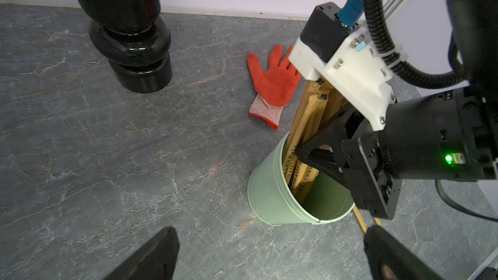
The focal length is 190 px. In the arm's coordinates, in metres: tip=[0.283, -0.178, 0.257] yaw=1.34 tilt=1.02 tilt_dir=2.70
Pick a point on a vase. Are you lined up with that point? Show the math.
Vase: pixel (129, 34)
Where the gripper would land, going straight down: (216, 242)
Error right in the image: about -0.154 m
Error up in the image: about 0.227 m
Image right, in the arm's axes = (cos(yaw), sin(yaw)) = (cos(1.34), sin(1.34)) = (0.229, 0.973)
Image up, in the arm's axes = (-sin(yaw), cos(yaw)) = (-0.973, 0.229)
Move = error right * image right + error up * image up = -0.154 * (0.229, 0.973) + 0.227 * (-0.973, 0.229) = (-0.256, -0.098) m
Target = tip + move = (0.283, -0.178) + (-0.256, -0.098) = (0.027, -0.276) m
Distance to move = sqrt((-0.256)^2 + (-0.098)^2) = 0.274 m
Lined up (within 0.02 m)? 0.274 >= 0.02, so no
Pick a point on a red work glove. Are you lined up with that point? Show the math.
Red work glove: pixel (275, 84)
Where the gripper would land, going straight down: (216, 242)
Error right in the image: about 0.094 m
Error up in the image: about 0.293 m
Image right, in the arm's axes = (cos(yaw), sin(yaw)) = (cos(1.34), sin(1.34)) = (0.229, 0.973)
Image up, in the arm's axes = (-sin(yaw), cos(yaw)) = (-0.973, 0.229)
Move = error right * image right + error up * image up = 0.094 * (0.229, 0.973) + 0.293 * (-0.973, 0.229) = (-0.264, 0.159) m
Target = tip + move = (0.283, -0.178) + (-0.264, 0.159) = (0.019, -0.019) m
Distance to move = sqrt((-0.264)^2 + 0.159^2) = 0.308 m
Lined up (within 0.02 m)? 0.308 >= 0.02, so no
